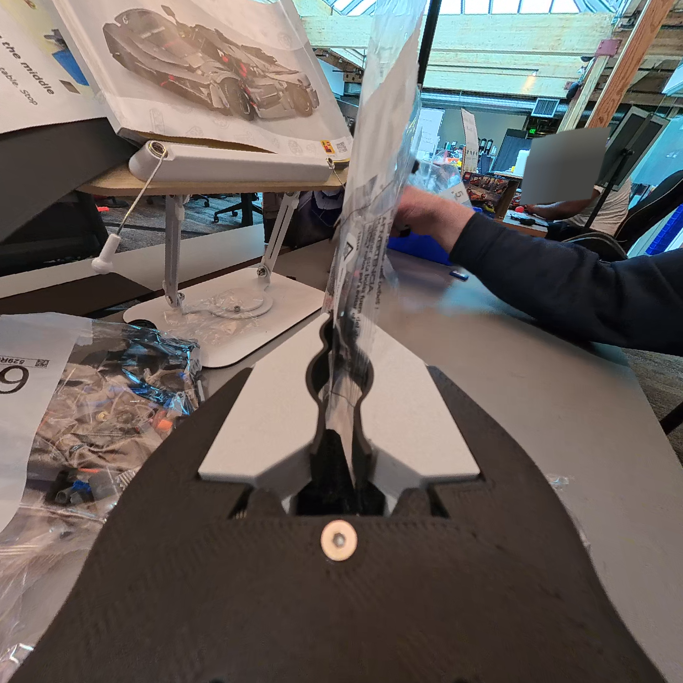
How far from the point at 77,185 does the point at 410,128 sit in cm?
20.9

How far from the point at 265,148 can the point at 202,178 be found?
76 millimetres

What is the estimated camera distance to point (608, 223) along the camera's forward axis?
1637 mm

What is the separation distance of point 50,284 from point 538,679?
1.753 ft

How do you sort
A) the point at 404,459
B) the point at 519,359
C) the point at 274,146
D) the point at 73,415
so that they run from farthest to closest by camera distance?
1. the point at 519,359
2. the point at 274,146
3. the point at 73,415
4. the point at 404,459

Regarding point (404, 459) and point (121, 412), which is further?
point (121, 412)

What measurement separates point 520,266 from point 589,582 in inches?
18.50

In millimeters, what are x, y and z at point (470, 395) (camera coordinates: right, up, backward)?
(136, -57, -303)

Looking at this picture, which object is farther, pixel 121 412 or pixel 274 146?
pixel 274 146

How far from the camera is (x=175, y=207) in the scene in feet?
0.828

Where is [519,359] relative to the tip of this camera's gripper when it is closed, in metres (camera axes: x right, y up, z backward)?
(0.230, -0.038, -0.219)

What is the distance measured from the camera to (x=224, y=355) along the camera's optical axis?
0.296 m

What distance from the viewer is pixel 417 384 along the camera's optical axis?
0.287 feet

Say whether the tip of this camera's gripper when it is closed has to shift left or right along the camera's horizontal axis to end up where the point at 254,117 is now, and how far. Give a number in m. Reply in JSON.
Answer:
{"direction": "left", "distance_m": 0.083}

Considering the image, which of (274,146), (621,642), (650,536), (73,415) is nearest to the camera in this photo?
(621,642)

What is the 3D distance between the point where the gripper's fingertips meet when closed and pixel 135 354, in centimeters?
18.9

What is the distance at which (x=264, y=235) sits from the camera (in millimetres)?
659

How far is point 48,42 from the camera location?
18.6 centimetres

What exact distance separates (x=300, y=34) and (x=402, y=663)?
0.509 metres

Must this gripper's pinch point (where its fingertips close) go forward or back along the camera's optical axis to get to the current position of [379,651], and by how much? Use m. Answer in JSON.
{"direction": "back", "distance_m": 0.113}

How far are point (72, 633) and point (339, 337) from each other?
9.0 centimetres

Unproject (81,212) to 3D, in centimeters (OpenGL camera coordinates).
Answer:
(-87.4, 43.3, -96.4)

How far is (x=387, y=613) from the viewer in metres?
0.041

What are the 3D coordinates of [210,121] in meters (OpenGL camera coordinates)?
(-0.105, 0.176, -0.230)

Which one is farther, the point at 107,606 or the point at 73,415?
the point at 73,415

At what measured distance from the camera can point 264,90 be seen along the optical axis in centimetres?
30.1

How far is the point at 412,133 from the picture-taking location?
0.086 meters
